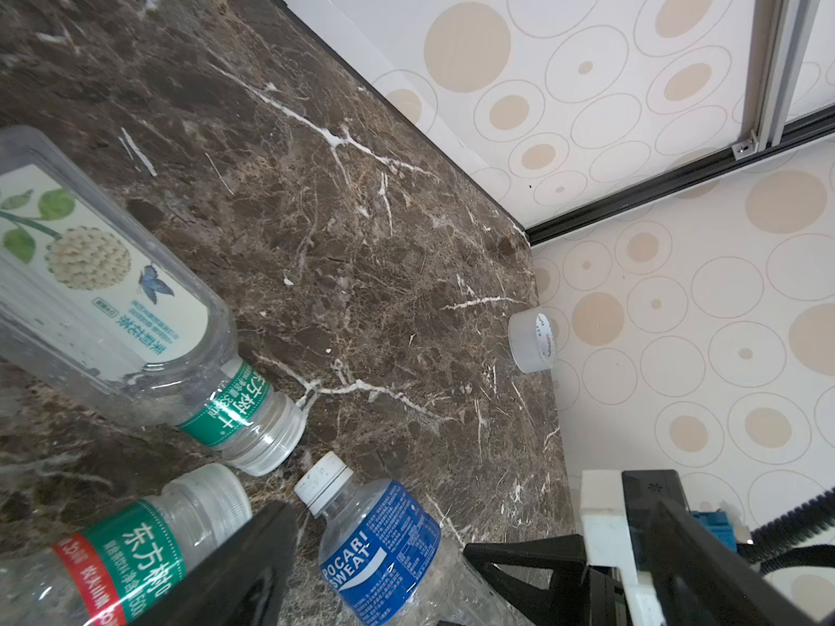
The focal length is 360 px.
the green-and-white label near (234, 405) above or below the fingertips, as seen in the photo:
above
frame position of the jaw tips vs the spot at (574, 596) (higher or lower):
higher
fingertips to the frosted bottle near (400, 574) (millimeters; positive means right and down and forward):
[-37, +122, +57]
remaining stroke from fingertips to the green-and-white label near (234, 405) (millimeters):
78
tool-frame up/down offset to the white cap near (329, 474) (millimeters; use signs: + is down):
+98
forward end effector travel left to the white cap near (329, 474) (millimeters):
102
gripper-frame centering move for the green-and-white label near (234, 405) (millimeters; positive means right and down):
[-113, +26]
